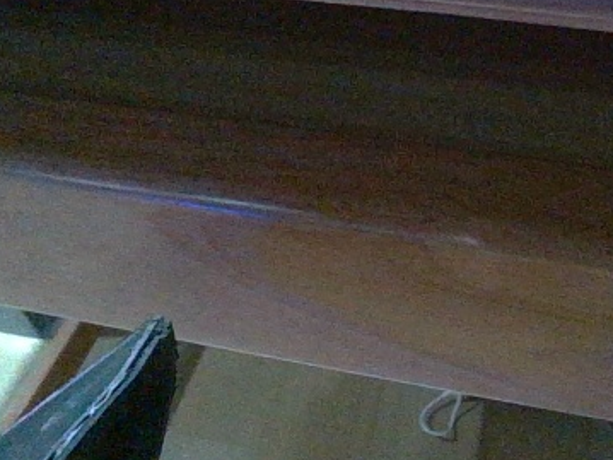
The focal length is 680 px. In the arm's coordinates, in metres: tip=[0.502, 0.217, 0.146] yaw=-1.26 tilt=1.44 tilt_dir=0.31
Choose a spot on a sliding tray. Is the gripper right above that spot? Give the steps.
Sliding tray: pixel (407, 267)
Going straight down, the gripper lands at: (444, 344)
Gap right in the image ≈ -0.006 m
Gap up in the image ≈ 0.011 m
Image right, in the arm's axes = (cos(yaw), sin(yaw)) = (cos(-1.26), sin(-1.26)) = (0.306, -0.952)
Image up, in the arm's axes = (-sin(yaw), cos(yaw)) = (0.952, 0.306)
Move = gap right × image right + gap up × image up = -0.006 × (0.306, -0.952) + 0.011 × (0.952, 0.306) = (0.009, 0.009) m
Goal = tip + move = (0.502, 0.217) + (0.009, 0.009) = (0.511, 0.226) m
Distance to move = √(0.009² + 0.009²) = 0.013 m
Lined up (within 0.02 m)? 0.013 < 0.02, so yes
